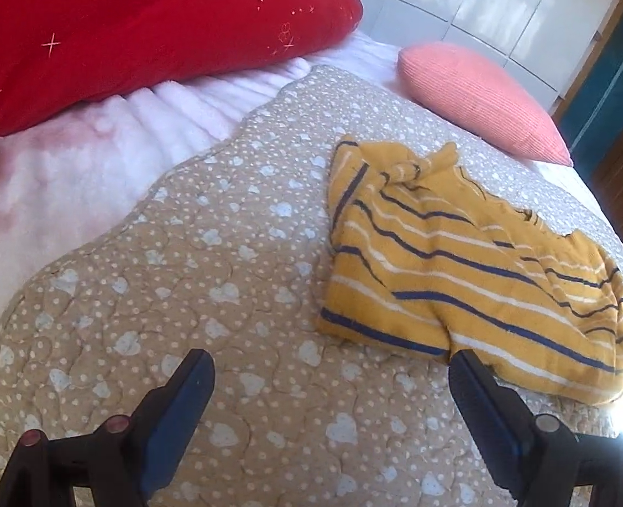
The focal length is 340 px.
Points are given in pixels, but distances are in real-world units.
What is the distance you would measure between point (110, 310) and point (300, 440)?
122mm

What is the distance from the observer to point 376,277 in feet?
0.706

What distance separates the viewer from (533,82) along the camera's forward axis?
1702 millimetres

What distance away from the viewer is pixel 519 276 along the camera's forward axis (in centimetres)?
22.0

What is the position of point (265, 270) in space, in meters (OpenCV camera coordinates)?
(-0.030, 0.011, 0.223)

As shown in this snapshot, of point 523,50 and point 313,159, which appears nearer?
point 313,159

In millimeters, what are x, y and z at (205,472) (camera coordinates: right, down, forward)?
(-50, 99, 126)

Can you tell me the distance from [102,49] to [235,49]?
18.9 cm

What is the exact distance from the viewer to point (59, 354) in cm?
13.4

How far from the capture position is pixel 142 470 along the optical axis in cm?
5.9

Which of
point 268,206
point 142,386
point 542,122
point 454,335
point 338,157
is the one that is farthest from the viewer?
point 542,122

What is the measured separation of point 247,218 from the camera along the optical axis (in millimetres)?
252

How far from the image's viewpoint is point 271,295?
21.1 centimetres

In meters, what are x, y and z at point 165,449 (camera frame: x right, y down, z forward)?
(-0.038, 0.049, 0.070)

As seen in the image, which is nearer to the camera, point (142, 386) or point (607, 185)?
point (142, 386)

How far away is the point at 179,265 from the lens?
20.2 centimetres

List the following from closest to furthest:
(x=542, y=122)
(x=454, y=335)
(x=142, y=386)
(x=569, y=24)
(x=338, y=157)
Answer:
(x=142, y=386), (x=454, y=335), (x=338, y=157), (x=542, y=122), (x=569, y=24)

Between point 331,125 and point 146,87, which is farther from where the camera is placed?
point 331,125

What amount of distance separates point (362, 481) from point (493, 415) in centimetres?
10.2

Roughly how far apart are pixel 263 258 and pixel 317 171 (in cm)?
13.7

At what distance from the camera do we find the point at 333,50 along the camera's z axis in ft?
2.700

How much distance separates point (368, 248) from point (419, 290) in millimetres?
44

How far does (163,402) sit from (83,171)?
9.99 inches
